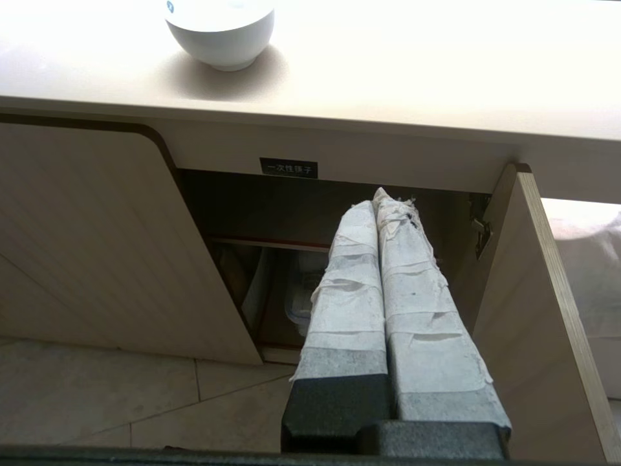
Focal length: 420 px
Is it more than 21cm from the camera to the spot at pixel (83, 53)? Yes.
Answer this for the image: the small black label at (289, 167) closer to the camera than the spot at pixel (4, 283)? Yes.
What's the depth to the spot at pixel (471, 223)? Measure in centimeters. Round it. 58
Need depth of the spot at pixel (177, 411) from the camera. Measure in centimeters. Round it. 115
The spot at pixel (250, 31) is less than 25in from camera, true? Yes.
